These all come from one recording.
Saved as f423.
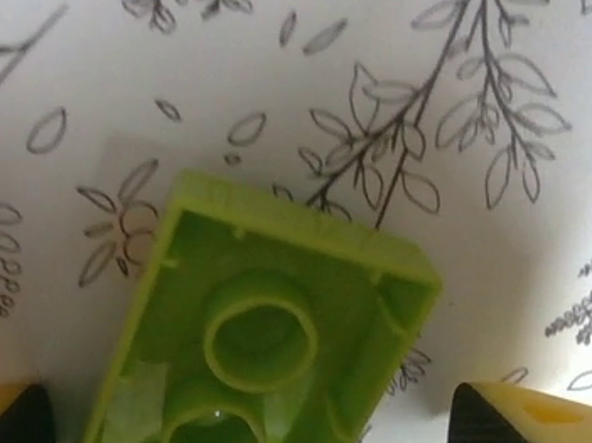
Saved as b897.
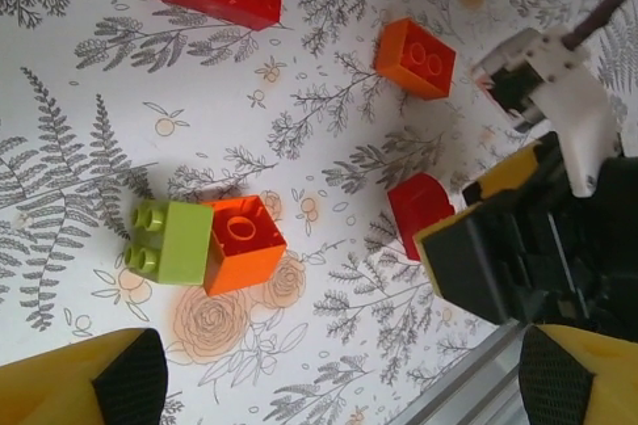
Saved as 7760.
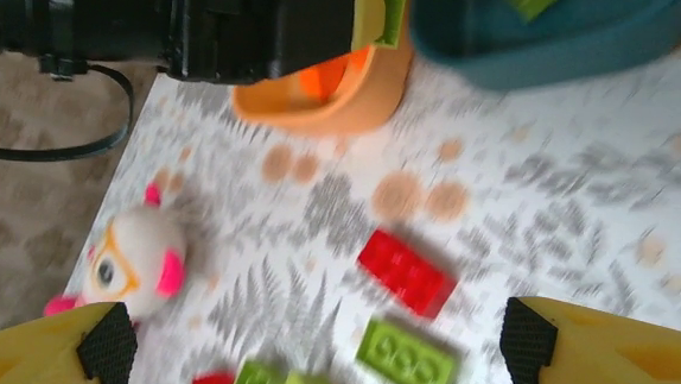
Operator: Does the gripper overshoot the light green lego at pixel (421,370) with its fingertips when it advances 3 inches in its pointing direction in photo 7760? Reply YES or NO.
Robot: NO
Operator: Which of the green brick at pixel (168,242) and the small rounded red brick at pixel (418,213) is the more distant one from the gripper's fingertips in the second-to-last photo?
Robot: small rounded red brick
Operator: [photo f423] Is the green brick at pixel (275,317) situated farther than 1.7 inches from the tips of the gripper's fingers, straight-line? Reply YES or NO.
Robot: NO
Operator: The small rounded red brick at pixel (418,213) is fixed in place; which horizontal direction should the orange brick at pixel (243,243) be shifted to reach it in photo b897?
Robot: right
